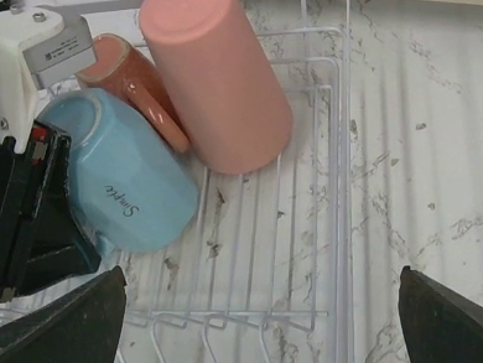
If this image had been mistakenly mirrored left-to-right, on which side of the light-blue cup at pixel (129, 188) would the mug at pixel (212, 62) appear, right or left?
Left.

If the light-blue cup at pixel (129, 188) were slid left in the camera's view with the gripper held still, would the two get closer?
No.

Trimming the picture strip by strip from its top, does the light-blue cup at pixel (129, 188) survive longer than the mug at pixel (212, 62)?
Yes.

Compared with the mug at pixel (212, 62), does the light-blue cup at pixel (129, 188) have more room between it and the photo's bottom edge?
No.

